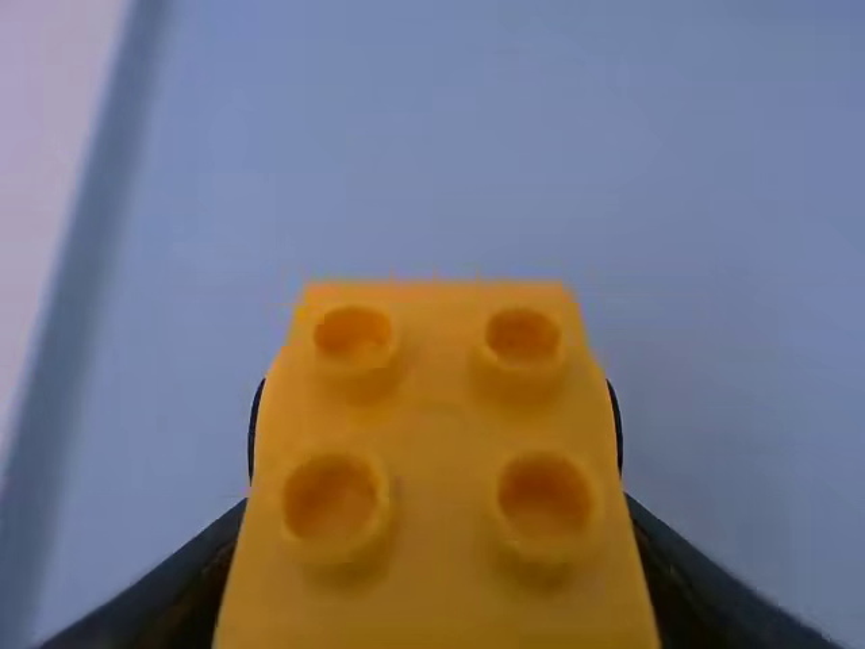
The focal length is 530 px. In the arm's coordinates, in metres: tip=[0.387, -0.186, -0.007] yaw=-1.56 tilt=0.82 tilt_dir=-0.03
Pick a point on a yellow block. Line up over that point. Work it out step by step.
Yellow block: pixel (434, 421)
Where the gripper would land: (437, 525)
Gap right in the picture ≈ -0.002 m
Gap up in the picture ≈ 0.012 m
Picture right, in the arm's axes = (cos(yaw), sin(yaw)) = (cos(-1.56), sin(-1.56)) = (0.011, -1.000)
Picture up, in the arm's axes = (-sin(yaw), cos(yaw)) = (1.000, 0.011)
Move = gap right × picture right + gap up × picture up = -0.002 × (0.011, -1.000) + 0.012 × (1.000, 0.011) = (0.012, 0.002) m
Target = tip + move = (0.387, -0.186) + (0.012, 0.002) = (0.399, -0.184) m
Length of the move = √(0.012² + 0.002²) = 0.012 m
Already lined up (within 0.02 m)? 0.012 < 0.02, so yes
